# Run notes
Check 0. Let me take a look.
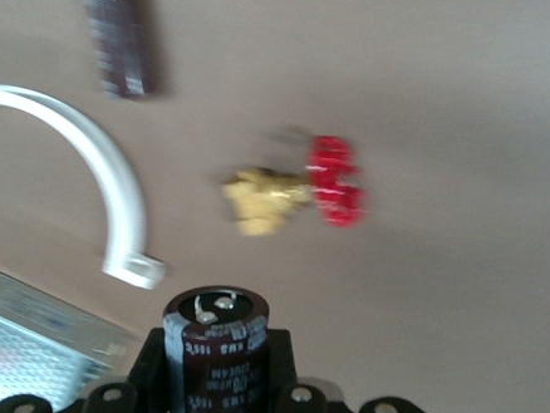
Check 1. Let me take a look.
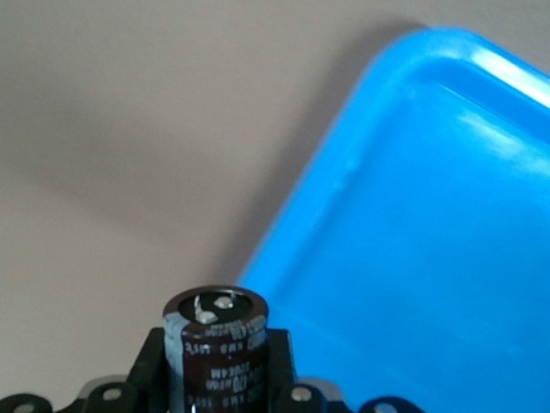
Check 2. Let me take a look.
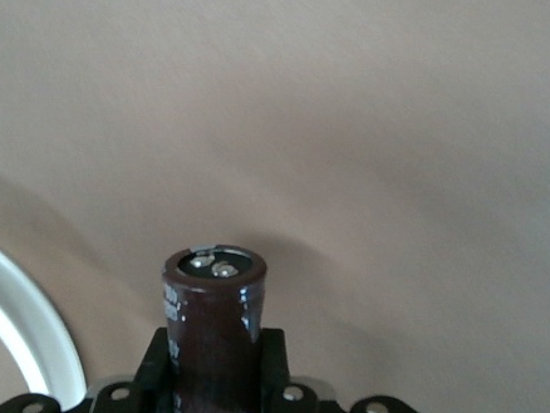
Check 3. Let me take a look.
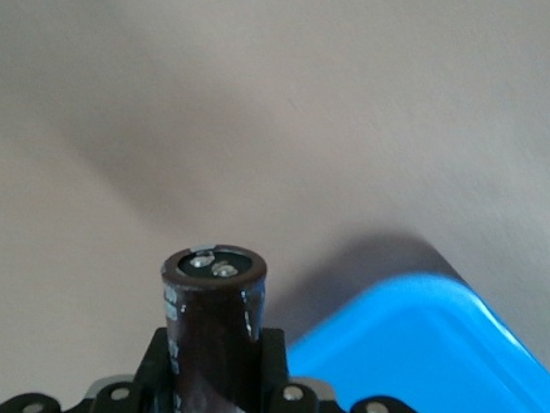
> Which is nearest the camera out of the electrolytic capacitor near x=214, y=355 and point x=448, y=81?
the electrolytic capacitor near x=214, y=355
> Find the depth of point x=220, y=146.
approx. 24.1 cm
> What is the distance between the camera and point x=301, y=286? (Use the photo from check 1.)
approx. 28.2 cm
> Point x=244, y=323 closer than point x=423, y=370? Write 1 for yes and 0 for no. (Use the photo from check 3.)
1
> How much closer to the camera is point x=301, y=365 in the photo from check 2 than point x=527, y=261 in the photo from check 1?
7.9 cm
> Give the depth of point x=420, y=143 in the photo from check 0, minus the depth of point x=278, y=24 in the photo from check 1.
4.7 cm
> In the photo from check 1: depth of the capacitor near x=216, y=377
approx. 13.3 cm
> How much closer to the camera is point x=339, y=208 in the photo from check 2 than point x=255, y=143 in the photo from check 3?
6.9 cm
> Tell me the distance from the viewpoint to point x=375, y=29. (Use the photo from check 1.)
approx. 24.1 cm
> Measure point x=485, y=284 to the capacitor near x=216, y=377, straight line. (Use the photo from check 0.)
approx. 24.0 cm
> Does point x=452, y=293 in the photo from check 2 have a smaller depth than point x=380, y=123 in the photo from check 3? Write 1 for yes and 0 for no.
1
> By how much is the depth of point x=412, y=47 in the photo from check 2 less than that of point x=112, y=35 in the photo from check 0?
9.5 cm
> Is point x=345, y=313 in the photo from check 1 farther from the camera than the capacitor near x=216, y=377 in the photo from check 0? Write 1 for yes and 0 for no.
1
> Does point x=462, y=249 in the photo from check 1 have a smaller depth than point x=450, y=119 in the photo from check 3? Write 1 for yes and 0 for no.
0
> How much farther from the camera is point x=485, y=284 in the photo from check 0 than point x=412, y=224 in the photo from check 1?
5.3 cm
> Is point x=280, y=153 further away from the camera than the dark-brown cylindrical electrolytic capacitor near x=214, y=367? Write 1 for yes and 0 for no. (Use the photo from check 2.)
1
